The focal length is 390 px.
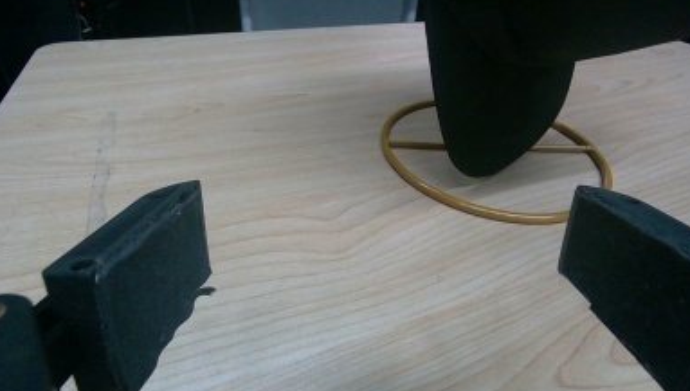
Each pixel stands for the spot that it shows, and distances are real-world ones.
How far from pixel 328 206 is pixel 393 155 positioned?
65 mm

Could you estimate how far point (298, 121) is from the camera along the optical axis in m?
0.308

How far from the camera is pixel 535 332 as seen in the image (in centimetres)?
16.8

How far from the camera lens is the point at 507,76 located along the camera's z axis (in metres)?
0.196

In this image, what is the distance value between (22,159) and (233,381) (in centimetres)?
21.8

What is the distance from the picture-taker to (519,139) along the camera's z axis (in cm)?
22.7

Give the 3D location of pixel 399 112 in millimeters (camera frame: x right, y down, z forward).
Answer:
(44, -68, 318)

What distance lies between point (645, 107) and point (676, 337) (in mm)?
391

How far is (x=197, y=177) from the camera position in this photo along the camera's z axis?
24.5 cm

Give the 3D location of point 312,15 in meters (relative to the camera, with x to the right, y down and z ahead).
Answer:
(-0.142, -0.787, 1.690)

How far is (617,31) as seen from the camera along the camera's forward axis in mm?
168

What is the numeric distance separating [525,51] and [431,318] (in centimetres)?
12.9

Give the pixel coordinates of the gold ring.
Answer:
(496,211)

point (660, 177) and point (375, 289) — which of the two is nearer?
point (375, 289)

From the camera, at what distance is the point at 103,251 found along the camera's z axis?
64 mm

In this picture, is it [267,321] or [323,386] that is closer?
[323,386]

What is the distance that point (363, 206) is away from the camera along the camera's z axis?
0.230 meters

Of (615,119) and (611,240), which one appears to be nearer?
(611,240)
